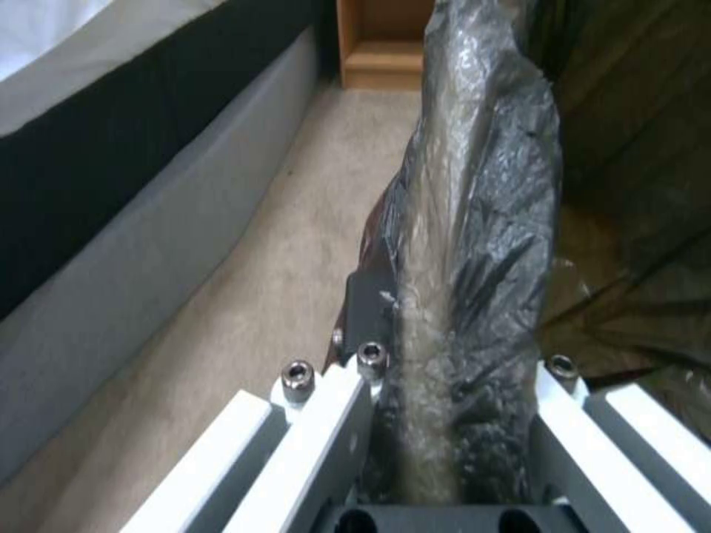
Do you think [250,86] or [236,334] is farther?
[250,86]

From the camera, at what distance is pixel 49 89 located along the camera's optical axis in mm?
379

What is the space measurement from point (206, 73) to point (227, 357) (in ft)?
1.232

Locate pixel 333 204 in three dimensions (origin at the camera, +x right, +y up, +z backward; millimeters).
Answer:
(-47, 109, -820)

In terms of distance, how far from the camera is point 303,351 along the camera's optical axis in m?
0.569

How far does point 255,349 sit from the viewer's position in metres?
0.578

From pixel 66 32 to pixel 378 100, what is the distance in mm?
902

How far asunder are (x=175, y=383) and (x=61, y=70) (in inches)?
13.28

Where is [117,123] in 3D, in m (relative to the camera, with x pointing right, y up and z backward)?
(-0.328, 0.151, -0.494)

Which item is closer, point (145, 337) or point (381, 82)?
point (145, 337)

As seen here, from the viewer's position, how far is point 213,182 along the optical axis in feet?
2.191

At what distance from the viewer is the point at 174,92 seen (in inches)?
22.77

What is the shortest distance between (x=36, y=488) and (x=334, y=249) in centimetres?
51.5

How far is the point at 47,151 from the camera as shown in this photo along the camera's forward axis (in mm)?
410

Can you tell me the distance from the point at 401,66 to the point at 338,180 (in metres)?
0.473

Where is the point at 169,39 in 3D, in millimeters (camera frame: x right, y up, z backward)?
(-283, 264, -547)

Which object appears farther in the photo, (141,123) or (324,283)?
(324,283)

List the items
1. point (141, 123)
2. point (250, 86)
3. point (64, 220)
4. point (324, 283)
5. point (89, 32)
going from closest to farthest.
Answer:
point (89, 32) → point (64, 220) → point (141, 123) → point (324, 283) → point (250, 86)

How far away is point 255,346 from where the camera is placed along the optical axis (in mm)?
582

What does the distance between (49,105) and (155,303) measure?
0.898ft

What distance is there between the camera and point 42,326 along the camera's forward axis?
452 millimetres

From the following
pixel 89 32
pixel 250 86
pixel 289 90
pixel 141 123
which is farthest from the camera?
pixel 289 90

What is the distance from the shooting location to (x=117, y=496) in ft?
1.477
